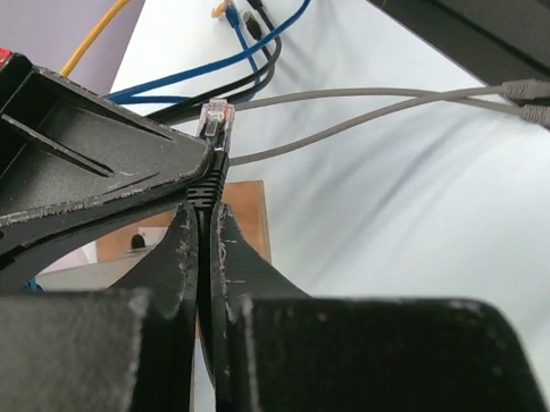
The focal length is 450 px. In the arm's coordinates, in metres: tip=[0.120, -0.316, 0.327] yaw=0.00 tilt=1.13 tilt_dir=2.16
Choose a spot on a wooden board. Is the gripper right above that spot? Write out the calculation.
Wooden board: pixel (244, 195)
Going straight down, the gripper lands at: (506, 176)
Offset right in the picture ≈ -0.286 m
Offset up in the picture ≈ -0.035 m
Picture right, in the arm's axes = (cos(yaw), sin(yaw)) = (cos(0.00), sin(0.00)) = (1.000, 0.000)
Picture up, in the arm's axes = (-sin(yaw), cos(yaw)) = (0.000, 1.000)
Move = offset right · picture right + offset up · picture up = -0.286 · (1.000, 0.000) + (-0.035) · (0.000, 1.000) = (-0.286, -0.035) m
New position = tip + move = (0.120, -0.316) + (-0.286, -0.035) = (-0.166, -0.351) m
Length of the move = √((-0.286)² + (-0.035)²) = 0.288 m
Lined up (within 0.02 m)? 0.288 ≥ 0.02, so no
